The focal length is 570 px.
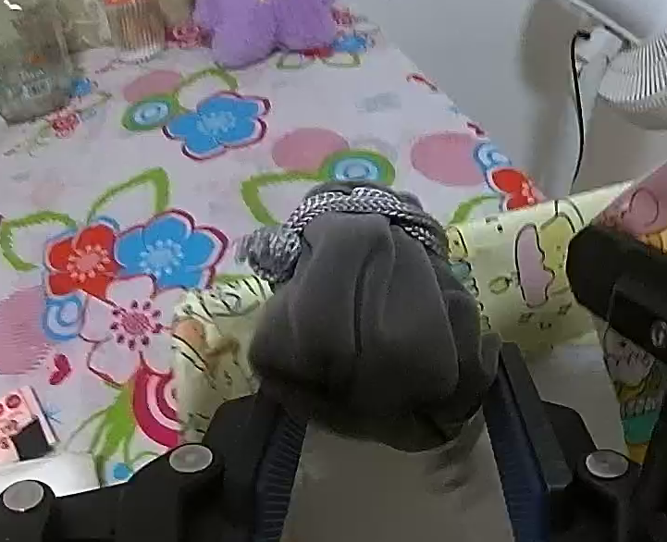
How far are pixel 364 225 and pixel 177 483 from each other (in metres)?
0.055

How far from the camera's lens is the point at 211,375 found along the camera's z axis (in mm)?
159

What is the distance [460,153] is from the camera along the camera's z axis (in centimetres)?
37.2

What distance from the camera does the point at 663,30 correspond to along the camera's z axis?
21.40 inches

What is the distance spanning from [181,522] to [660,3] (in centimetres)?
69.2

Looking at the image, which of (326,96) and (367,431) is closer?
(367,431)

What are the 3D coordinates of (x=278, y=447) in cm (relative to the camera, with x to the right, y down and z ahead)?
(-1.0, 3.0, 9.4)

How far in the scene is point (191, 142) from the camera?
40.3cm

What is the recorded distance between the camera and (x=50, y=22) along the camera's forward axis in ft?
1.368

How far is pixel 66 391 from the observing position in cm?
26.2

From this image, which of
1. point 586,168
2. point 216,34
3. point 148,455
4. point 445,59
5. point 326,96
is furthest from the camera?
point 586,168

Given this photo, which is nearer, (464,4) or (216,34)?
(216,34)

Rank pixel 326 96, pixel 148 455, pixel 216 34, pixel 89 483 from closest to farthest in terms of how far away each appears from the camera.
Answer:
pixel 89 483 → pixel 148 455 → pixel 326 96 → pixel 216 34

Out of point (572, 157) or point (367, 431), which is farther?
point (572, 157)

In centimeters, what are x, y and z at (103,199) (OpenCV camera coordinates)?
(-15.8, -4.5, 36.4)

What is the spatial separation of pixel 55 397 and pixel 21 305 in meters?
0.074

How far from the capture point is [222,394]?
0.530 feet

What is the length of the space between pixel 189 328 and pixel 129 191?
239mm

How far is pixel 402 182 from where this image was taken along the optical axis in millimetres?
355

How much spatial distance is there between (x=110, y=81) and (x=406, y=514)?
1.500 ft

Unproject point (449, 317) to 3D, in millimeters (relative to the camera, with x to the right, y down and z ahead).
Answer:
(21, 9, 101)

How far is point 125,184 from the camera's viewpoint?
37.4cm

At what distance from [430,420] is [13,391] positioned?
250 millimetres
